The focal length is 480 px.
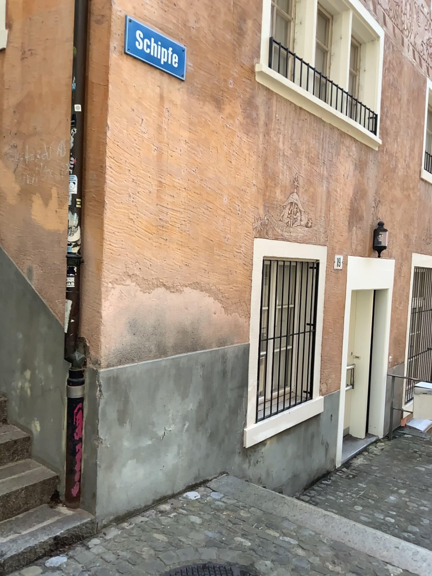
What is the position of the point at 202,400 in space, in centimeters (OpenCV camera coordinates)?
(-11, 84, 355)

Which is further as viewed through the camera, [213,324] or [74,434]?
[213,324]

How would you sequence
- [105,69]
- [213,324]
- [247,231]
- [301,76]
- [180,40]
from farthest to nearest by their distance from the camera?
[301,76] > [247,231] > [213,324] > [180,40] > [105,69]

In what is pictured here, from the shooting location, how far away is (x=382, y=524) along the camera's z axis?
436 centimetres

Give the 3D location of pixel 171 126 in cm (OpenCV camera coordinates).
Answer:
(-29, -103, 309)

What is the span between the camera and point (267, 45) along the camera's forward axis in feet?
12.7

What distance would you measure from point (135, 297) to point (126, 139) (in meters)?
0.93

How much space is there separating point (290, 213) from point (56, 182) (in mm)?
2135

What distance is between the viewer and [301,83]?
4.44m

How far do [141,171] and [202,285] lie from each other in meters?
0.96

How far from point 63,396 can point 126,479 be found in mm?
643

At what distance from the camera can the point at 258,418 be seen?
166 inches

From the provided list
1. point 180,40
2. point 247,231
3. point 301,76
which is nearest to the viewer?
point 180,40

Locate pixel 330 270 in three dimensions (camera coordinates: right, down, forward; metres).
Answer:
(1.18, -0.17, 4.99)

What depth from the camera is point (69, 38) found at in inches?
116

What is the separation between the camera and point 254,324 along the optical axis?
4008 millimetres

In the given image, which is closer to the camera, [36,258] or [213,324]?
[36,258]

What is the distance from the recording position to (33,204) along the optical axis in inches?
122

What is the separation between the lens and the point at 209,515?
3.05 m

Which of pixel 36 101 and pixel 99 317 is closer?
pixel 99 317

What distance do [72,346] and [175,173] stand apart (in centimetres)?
128

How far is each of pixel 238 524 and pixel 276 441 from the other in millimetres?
1567

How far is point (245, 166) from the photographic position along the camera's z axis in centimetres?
376
